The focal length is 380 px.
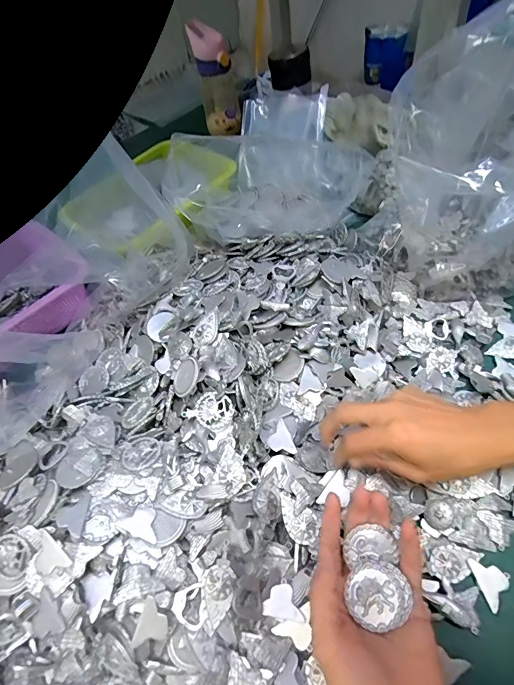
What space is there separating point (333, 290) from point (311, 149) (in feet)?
1.05

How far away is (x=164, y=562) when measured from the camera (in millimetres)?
296

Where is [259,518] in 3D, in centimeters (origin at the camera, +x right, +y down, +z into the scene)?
(0.2, 14.6, 31.3)

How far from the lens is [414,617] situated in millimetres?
243

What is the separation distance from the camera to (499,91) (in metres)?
0.48

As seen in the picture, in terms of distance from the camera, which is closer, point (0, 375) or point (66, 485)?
point (66, 485)

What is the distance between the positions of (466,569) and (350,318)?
25.9 centimetres

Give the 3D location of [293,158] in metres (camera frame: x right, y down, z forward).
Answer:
(0.063, -0.315, 0.645)

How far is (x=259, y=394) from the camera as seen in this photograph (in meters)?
0.39

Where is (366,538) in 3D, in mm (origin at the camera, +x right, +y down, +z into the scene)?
(78, 140, 269)

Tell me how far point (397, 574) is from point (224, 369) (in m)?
0.22

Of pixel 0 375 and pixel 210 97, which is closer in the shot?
pixel 0 375

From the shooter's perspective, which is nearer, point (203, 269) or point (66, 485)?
point (66, 485)

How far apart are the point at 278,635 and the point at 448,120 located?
0.71 m

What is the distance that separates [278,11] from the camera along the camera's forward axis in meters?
0.76

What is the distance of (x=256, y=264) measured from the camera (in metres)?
0.48

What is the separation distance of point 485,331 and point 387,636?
0.34m

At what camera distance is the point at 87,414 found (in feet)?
1.22

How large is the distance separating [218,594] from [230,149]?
0.66 metres

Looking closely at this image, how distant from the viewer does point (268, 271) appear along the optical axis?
0.47 m

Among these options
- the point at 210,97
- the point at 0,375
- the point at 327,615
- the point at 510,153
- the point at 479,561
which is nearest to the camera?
the point at 327,615

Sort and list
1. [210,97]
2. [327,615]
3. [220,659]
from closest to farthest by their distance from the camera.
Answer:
[327,615] < [220,659] < [210,97]

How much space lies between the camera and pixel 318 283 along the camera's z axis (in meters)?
0.47
